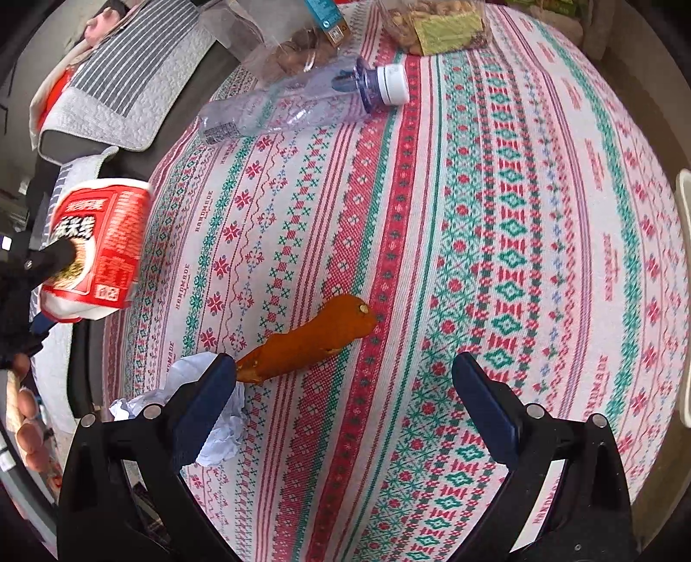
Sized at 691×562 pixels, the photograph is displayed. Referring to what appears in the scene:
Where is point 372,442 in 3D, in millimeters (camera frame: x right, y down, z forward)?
(15, 93, 133)

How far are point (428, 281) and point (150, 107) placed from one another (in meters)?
0.789

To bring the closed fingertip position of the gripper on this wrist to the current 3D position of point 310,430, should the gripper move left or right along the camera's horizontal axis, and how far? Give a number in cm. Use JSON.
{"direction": "left", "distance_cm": 2.4}

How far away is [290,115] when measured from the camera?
0.175 m

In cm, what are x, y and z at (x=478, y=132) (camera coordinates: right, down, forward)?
(9.1, -10.2, 14.5)

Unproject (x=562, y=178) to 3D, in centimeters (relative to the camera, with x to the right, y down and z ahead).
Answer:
(13.8, -6.6, 11.8)

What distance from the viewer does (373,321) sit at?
14.5cm

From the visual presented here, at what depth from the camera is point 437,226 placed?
0.476 feet

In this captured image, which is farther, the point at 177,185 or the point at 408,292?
the point at 177,185

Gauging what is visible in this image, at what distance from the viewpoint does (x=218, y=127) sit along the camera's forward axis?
0.589ft

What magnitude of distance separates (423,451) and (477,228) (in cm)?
13.0

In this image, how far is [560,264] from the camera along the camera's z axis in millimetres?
114

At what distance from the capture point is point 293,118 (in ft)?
0.580

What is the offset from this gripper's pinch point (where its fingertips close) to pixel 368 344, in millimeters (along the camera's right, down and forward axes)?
(11, -1, 18)

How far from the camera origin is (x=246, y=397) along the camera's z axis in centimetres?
16.6

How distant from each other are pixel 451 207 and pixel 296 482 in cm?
20.4

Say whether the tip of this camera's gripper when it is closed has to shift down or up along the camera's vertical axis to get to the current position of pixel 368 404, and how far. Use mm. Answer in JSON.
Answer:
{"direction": "down", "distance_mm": 33}

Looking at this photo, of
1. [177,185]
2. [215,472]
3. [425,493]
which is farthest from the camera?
[177,185]

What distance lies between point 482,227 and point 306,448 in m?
0.173

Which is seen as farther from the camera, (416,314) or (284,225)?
(284,225)

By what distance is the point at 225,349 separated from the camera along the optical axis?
0.181 m

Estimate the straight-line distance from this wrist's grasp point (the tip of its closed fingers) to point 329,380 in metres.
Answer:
0.032

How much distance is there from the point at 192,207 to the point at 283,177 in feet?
0.372

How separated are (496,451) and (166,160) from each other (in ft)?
1.517

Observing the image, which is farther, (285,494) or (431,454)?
(285,494)

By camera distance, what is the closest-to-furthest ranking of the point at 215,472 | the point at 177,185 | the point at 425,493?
the point at 425,493, the point at 215,472, the point at 177,185

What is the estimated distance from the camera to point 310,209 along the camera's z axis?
17.7 centimetres
